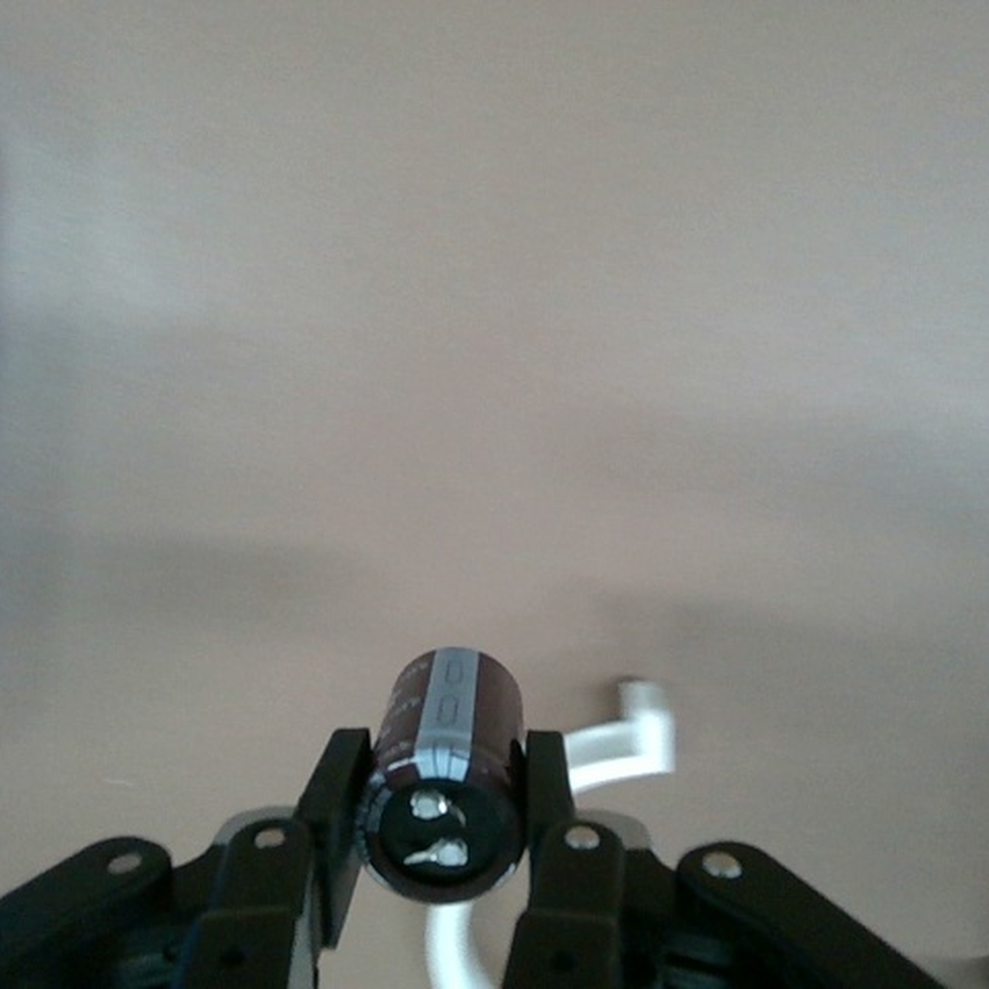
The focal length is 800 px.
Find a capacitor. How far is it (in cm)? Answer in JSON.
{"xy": [439, 823], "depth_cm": 12.8}
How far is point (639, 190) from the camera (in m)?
0.27
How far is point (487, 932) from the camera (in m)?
0.33
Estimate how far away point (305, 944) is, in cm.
10.0
